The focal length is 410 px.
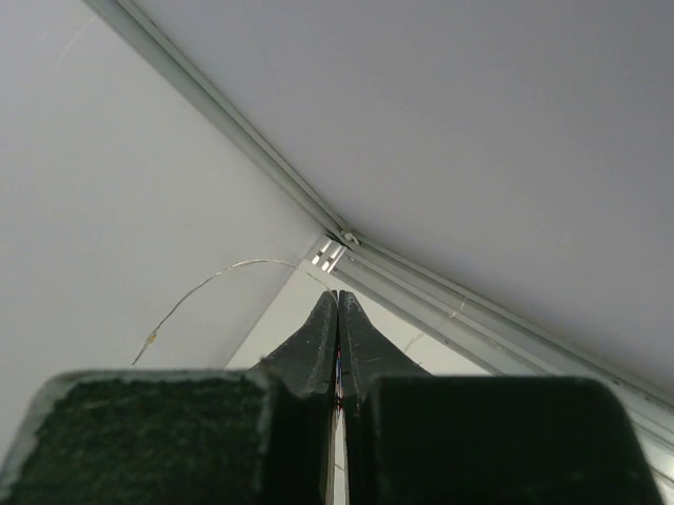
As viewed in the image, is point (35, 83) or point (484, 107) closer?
point (484, 107)

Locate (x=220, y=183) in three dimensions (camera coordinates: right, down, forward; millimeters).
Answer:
(-183, -108, 622)

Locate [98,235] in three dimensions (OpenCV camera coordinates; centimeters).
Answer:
(-32.2, -2.6, 54.0)

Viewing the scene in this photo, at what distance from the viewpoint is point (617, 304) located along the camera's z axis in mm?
335

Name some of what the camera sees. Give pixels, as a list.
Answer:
- thin wire (193, 293)

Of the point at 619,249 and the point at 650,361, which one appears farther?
the point at 650,361

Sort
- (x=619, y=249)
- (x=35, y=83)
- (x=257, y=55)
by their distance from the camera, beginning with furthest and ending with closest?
(x=35, y=83), (x=257, y=55), (x=619, y=249)

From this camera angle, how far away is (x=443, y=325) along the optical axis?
1.861 ft

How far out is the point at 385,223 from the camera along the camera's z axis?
58.5 centimetres

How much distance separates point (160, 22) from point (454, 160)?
0.383 metres

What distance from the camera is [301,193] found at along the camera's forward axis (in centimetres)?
70.2

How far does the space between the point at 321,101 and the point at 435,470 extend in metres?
0.376

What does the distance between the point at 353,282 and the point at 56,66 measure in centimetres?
48.2

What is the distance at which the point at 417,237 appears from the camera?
541mm

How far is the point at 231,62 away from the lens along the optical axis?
1.411 ft

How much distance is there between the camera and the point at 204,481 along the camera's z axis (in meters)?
0.030

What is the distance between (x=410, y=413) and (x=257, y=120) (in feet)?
1.861

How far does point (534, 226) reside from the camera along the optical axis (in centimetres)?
31.5
